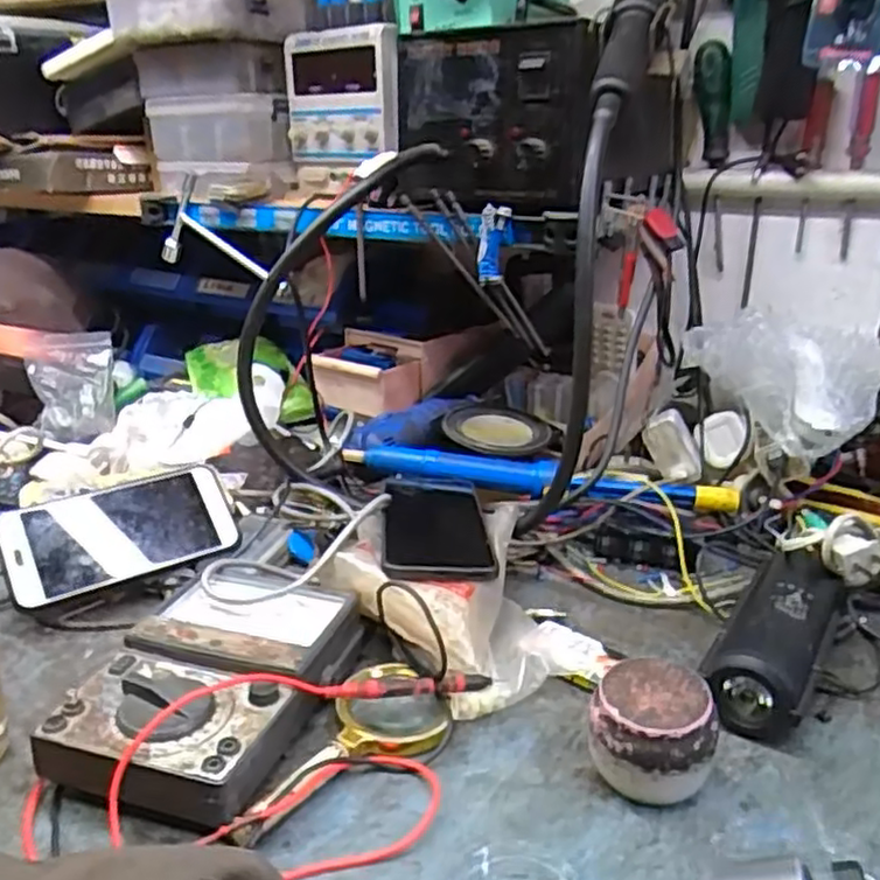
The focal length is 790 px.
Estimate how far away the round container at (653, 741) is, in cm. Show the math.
Opposite edges: (653, 658), (653, 806)
Real size: about 7.7 cm
Size in pixels = 806 - 658 = 148 px
Depth = focal length * real size / size in pixels = 790 * 7.7 / 148 = 41.1 cm
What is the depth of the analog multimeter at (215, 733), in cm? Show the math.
Opposite edges: (330, 591), (127, 810)
Real size: about 17.1 cm
Size in pixels = sqrt((330 - 127)^2 + (810 - 591)^2) = 299 px
Depth = focal length * real size / size in pixels = 790 * 17.1 / 299 = 45.2 cm
